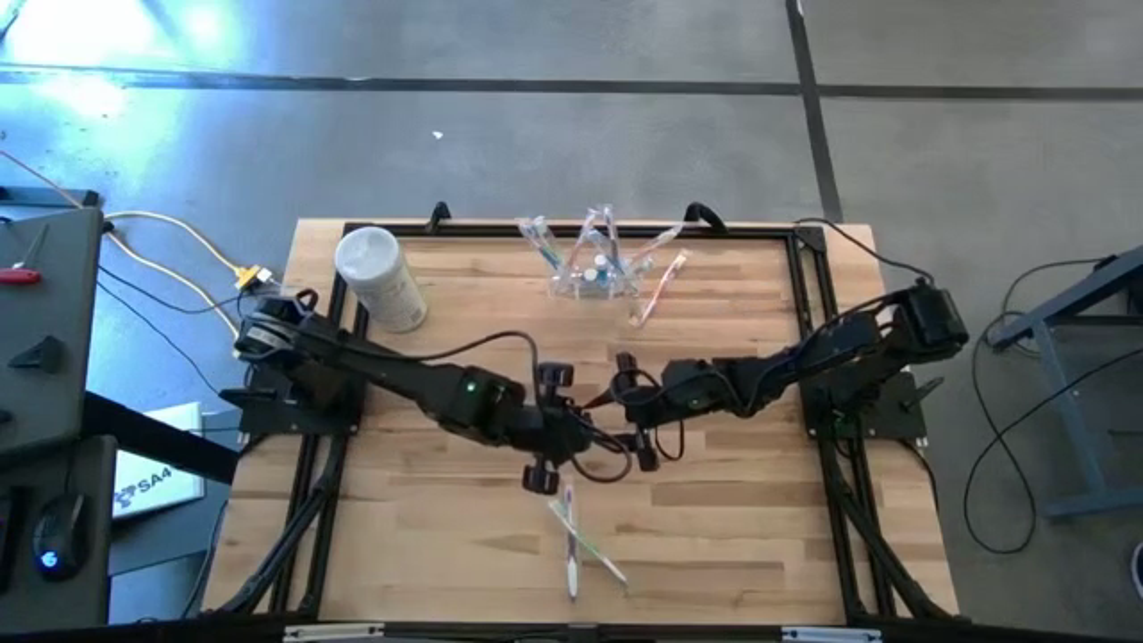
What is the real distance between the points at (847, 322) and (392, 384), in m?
0.554
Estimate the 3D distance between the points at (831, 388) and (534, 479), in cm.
51.2
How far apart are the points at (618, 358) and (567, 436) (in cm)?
24.1
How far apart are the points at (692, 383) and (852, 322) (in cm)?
21.2
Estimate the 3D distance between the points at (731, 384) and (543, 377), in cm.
27.2
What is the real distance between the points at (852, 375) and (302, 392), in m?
0.856
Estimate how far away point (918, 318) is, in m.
0.688
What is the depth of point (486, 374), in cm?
67.5
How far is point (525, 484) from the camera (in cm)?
78.1
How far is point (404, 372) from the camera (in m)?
0.650
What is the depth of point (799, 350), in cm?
75.6
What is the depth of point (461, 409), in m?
0.644
